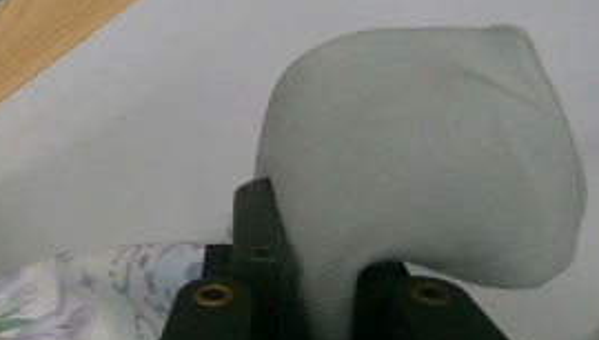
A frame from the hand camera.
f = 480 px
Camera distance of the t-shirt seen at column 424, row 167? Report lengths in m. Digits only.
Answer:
0.092
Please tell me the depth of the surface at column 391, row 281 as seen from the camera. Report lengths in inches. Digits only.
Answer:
3.3
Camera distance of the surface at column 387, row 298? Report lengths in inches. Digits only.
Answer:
3.1
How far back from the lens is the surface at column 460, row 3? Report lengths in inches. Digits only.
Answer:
15.6
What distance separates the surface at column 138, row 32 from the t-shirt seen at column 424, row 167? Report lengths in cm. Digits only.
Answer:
34.6
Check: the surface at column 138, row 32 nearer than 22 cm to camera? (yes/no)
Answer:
No.
